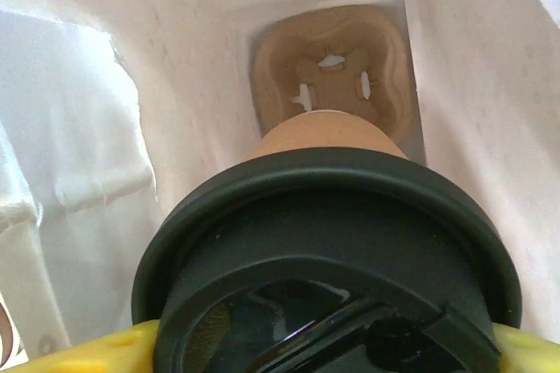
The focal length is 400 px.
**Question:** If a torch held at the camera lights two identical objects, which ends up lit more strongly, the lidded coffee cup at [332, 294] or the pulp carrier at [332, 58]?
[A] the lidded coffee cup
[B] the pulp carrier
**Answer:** [A]

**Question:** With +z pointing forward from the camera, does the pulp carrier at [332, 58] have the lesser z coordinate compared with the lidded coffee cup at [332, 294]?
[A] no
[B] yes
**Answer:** [A]

